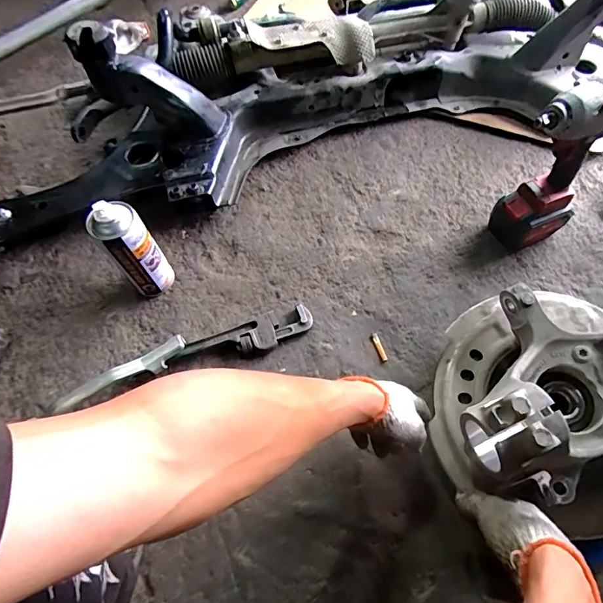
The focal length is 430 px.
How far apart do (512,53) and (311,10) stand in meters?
0.497

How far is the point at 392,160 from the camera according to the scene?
0.816 meters

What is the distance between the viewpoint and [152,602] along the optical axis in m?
0.515

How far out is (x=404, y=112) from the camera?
2.878ft

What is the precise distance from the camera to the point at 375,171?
31.64 inches

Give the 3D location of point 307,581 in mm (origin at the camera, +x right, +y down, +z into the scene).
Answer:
(8, 341, 518)

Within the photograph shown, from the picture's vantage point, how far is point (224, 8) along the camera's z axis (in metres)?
1.065

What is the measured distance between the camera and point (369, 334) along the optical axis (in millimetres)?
659

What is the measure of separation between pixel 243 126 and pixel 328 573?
0.742 meters

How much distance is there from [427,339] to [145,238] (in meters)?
0.436

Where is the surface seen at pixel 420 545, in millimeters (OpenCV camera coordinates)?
(152, 309, 529)

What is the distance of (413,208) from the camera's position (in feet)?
2.505

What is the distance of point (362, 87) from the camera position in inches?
33.20

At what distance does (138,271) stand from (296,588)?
47.4 cm

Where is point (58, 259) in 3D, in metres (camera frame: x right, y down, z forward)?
(-0.410, -0.071, 0.762)

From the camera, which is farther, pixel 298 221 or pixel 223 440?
pixel 298 221

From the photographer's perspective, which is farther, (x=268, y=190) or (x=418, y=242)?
(x=268, y=190)

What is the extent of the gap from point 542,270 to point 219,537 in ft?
2.062

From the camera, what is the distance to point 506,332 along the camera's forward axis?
1.845 ft

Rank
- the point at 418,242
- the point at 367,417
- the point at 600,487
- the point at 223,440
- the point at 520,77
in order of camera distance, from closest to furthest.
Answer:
the point at 223,440 → the point at 367,417 → the point at 600,487 → the point at 418,242 → the point at 520,77

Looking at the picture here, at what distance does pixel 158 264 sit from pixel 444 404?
45.5 centimetres

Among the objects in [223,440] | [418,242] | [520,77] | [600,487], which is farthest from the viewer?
[520,77]
